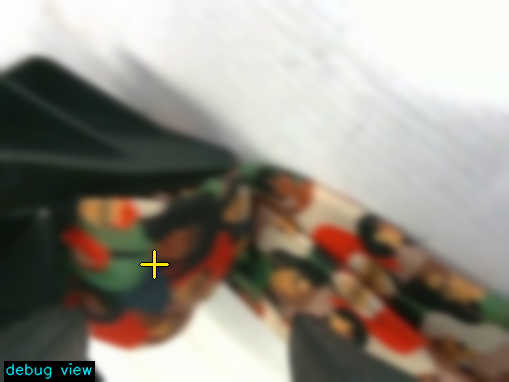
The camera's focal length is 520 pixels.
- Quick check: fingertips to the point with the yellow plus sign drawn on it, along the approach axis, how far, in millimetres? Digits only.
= 14
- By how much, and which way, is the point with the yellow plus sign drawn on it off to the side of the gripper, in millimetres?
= left: 9
